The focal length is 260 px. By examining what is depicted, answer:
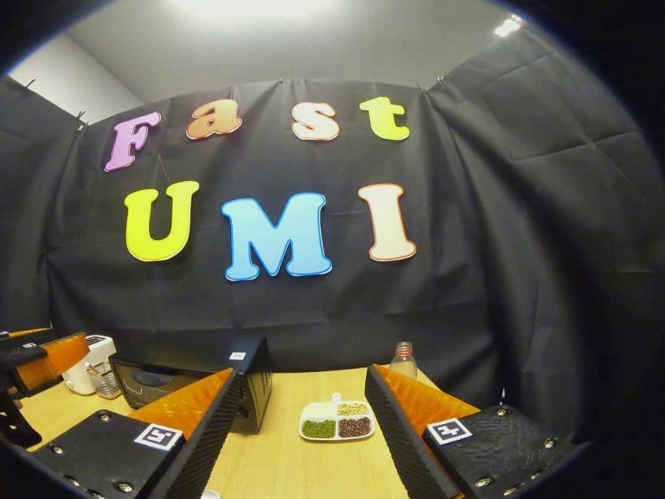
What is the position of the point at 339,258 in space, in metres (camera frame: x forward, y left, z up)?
(0.760, -0.022, -0.031)

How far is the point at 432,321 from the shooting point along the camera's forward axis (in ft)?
2.46

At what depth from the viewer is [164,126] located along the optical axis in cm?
74.6

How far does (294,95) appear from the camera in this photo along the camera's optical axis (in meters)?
0.84

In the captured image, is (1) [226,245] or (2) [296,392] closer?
(2) [296,392]

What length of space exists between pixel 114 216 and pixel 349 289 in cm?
90.2

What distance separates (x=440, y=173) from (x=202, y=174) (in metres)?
0.84

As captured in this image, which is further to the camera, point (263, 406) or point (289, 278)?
point (289, 278)

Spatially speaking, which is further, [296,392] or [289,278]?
[289,278]

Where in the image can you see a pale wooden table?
(295, 482)

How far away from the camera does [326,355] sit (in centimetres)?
71.1

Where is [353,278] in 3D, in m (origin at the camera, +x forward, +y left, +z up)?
(0.755, -0.063, -0.097)

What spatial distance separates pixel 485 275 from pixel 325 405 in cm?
68.9

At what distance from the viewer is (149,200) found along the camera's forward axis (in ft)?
2.32

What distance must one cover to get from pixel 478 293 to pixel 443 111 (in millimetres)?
837

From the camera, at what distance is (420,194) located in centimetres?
81.6

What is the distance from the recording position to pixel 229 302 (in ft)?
2.32

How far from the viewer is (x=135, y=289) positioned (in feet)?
2.19
